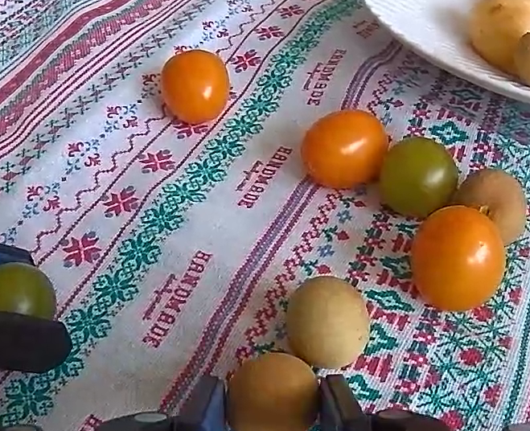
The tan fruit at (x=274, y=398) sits 5.2 in from the camera.
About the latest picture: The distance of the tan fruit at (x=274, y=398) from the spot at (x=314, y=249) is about 3.5 in.
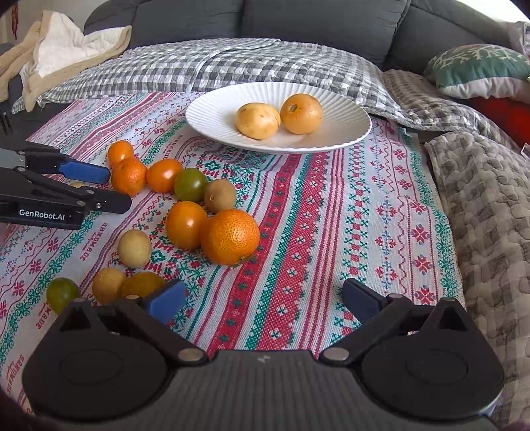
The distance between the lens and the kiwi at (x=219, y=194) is 7.4 in.
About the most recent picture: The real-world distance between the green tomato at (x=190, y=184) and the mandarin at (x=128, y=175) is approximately 2.5 in.
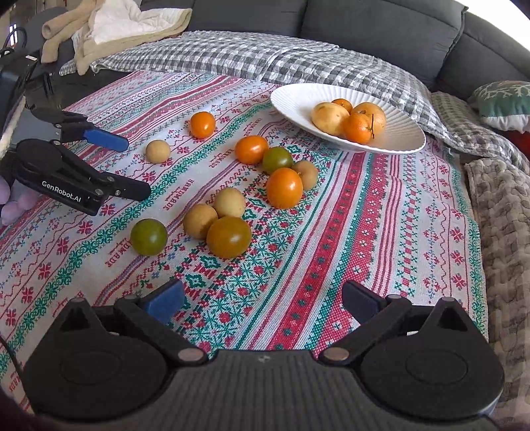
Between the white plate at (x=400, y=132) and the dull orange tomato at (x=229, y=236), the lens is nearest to the dull orange tomato.
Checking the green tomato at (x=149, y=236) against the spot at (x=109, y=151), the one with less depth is the green tomato at (x=149, y=236).
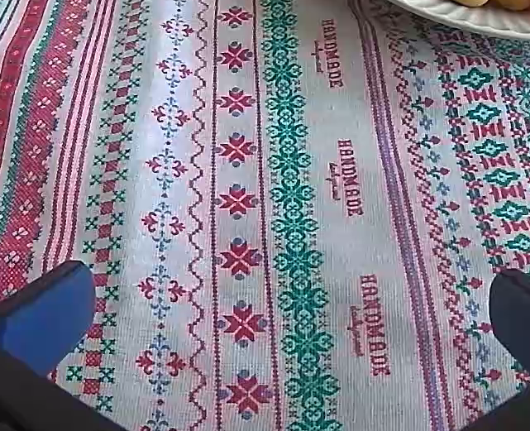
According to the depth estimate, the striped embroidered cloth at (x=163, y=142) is 11.0 in from the camera.
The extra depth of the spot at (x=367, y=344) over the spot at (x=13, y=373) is 5.8 in.
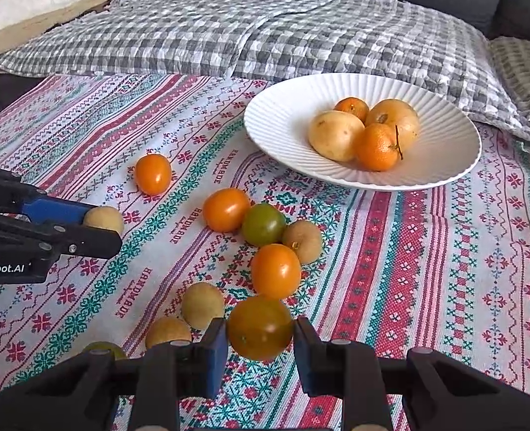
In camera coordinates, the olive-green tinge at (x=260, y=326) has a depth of 5.2 in.
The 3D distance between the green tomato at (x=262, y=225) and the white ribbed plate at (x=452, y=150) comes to 7.1 in.
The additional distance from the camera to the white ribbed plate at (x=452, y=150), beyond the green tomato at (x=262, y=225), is 1.5 in.
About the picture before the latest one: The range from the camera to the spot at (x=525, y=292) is 4.9 in.
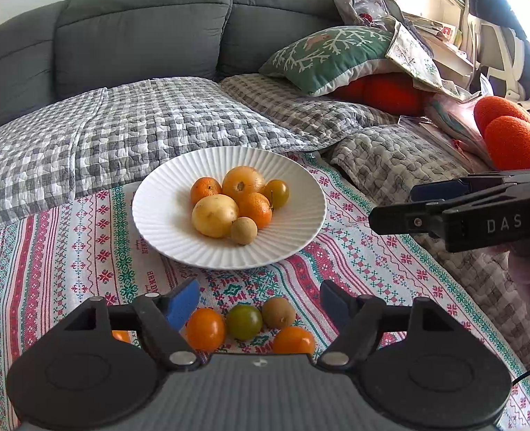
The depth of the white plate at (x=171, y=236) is 9.4 in.
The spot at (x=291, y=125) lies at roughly 18.8 in from the camera.
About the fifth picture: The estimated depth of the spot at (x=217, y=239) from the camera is 10.5 in.
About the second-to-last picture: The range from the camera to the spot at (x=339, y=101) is 15.0 in.
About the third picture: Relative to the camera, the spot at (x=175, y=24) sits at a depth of 33.8 in.
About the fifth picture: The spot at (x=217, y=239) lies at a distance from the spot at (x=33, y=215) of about 5.1 in.
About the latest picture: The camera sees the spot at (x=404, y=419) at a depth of 1.4 in.
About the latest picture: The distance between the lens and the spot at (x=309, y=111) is 18.6 in.
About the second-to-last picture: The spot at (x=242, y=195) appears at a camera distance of 10.6 in.
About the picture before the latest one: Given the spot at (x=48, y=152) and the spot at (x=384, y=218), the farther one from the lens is the spot at (x=48, y=152).
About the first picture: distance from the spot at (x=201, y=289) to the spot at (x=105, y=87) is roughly 5.6 in
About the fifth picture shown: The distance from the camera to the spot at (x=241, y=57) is 18.4 in.
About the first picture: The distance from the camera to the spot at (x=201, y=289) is 8.1 in.
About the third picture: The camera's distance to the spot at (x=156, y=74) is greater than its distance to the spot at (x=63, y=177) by 14.6 in.
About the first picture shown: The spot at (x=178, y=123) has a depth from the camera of 11.2 in.
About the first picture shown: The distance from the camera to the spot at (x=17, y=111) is 11.7 in.
